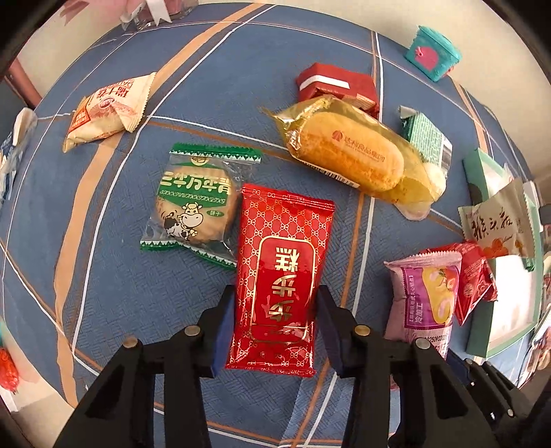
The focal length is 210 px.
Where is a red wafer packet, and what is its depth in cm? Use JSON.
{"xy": [286, 229], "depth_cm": 12.1}
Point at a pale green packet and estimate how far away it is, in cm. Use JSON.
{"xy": [198, 198], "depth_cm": 11.4}
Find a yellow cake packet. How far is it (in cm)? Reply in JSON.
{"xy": [115, 108], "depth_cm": 11.1}
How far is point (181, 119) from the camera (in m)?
0.146
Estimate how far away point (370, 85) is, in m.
0.145
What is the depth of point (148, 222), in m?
0.129
